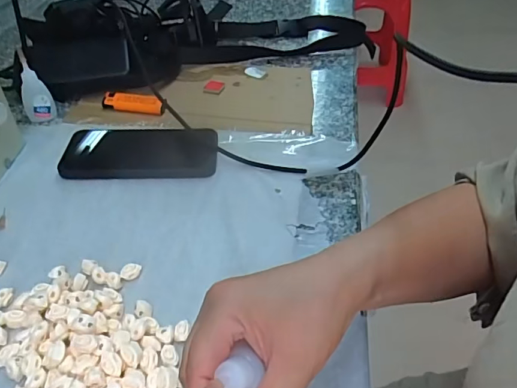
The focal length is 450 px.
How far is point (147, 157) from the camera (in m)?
0.480
